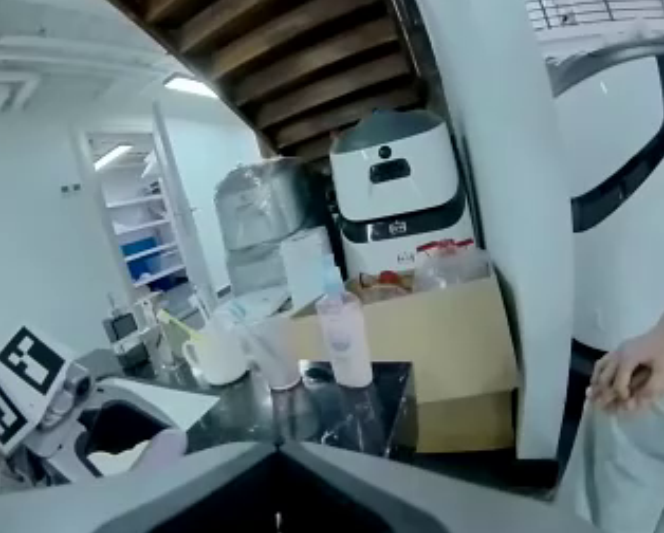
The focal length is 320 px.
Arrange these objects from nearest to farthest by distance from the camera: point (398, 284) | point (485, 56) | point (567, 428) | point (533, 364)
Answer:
point (485, 56) < point (533, 364) < point (567, 428) < point (398, 284)

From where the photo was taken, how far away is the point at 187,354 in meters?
0.552

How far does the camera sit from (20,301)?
1.631 metres

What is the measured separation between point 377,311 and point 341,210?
770mm

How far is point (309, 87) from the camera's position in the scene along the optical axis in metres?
2.165

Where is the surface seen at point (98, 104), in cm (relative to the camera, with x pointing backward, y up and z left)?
(-240.4, 160.3, 216.2)

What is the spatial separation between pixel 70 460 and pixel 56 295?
2.548 m

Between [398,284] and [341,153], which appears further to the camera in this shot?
[341,153]

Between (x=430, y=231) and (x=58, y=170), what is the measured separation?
9.179 ft

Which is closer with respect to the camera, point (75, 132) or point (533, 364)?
point (533, 364)

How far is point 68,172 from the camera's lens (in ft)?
6.914

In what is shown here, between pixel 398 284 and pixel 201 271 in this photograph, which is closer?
pixel 398 284

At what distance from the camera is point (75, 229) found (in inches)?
83.41

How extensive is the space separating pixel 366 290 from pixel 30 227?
2.461 meters

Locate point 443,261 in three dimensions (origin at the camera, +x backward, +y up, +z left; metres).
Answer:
(-1.121, 0.021, -0.393)

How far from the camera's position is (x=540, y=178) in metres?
0.542

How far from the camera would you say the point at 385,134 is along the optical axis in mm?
1273

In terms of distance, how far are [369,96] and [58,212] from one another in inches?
101.97

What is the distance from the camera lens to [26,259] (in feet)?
5.637

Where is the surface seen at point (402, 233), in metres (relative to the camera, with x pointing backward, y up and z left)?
(-1.318, 0.136, -0.292)

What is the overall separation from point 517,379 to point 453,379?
5.60 inches

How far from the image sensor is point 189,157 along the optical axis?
3441 millimetres

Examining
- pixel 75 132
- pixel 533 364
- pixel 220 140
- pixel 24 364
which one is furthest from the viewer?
pixel 220 140
